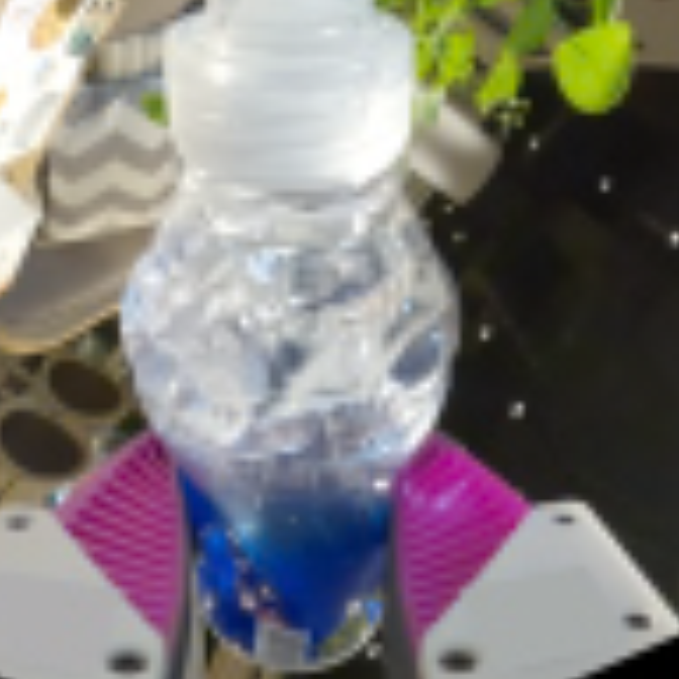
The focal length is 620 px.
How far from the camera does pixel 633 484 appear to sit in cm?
285.4

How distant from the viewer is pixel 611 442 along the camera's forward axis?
121.77 inches

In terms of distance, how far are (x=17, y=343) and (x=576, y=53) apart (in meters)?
1.14

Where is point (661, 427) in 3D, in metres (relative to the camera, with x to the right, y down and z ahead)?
(1.607, 0.537, 2.804)

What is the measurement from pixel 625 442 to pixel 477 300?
216.6 centimetres

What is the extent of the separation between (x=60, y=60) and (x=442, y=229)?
19.134 feet

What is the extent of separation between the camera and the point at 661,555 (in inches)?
98.89

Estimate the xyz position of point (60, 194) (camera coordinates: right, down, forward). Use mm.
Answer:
(-567, -273, 1139)

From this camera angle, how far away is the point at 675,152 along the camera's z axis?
310.9cm

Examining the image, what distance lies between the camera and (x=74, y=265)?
51.63 inches

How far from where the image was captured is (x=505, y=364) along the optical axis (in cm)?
427.3

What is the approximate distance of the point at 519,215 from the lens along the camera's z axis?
4.75 meters

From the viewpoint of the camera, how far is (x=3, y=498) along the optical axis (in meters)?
3.01

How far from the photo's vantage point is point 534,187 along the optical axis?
15.197 ft

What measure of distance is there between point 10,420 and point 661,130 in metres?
3.92

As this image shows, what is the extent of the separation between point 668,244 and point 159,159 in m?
2.92

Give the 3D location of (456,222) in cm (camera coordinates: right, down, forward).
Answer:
(112.0, -107.6, 575.4)
